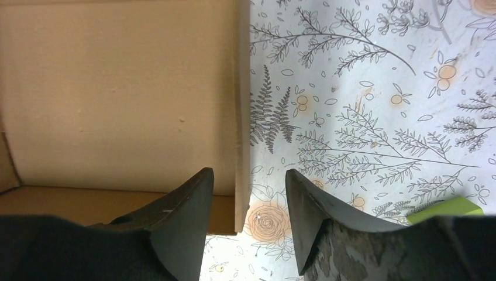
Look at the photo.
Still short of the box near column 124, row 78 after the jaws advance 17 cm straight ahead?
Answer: nope
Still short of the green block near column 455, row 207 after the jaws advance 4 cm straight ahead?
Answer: nope
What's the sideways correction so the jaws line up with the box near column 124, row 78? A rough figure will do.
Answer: My estimate is 5 in left.
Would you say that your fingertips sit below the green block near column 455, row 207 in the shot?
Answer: Nope.
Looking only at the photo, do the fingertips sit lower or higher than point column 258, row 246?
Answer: The fingertips are higher in the photo.
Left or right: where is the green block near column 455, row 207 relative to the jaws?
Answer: Right for the green block near column 455, row 207.
